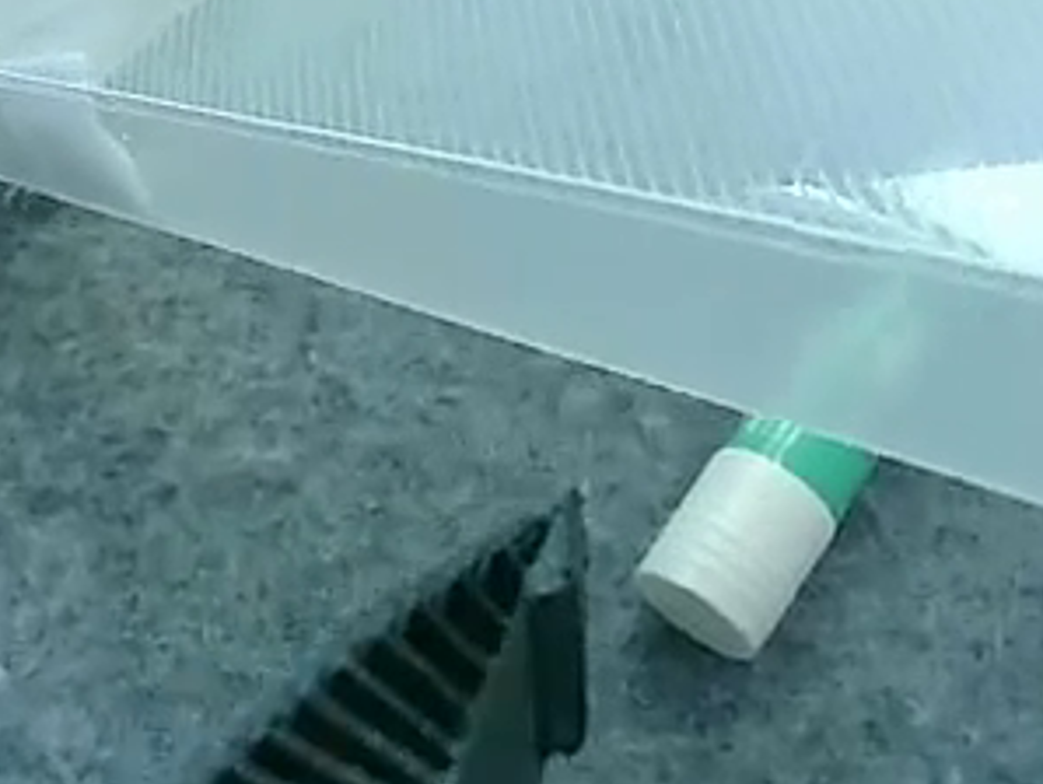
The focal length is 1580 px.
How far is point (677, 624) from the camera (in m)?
0.22
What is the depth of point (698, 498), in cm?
21.5
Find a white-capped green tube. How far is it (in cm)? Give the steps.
Location: (754, 537)
Opposite edges: (691, 488), (814, 568)
Apparent span = sqrt((814 - 691)^2 + (568 - 488)^2) = 147 px
Real span ≈ 2.0 cm
Depth = focal length * real span / apparent span = 1580 * 2.0 / 147 = 21.5 cm
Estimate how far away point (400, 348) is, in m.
0.24
